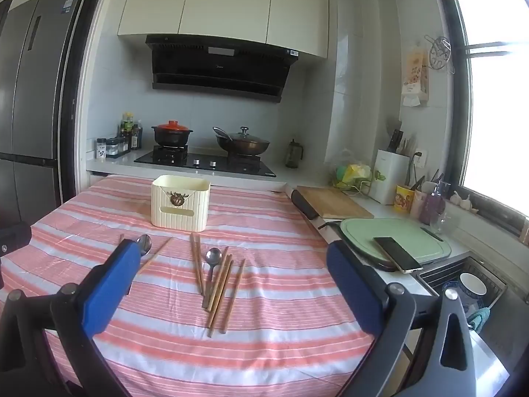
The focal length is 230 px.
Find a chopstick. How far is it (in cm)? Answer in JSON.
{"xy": [243, 265], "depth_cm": 49.4}
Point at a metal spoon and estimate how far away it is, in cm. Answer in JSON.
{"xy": [214, 255], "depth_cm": 49.6}
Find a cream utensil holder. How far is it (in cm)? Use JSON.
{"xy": [180, 200], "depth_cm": 59.8}
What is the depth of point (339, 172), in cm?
104.5
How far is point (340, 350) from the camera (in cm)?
25.2
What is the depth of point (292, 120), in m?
1.593
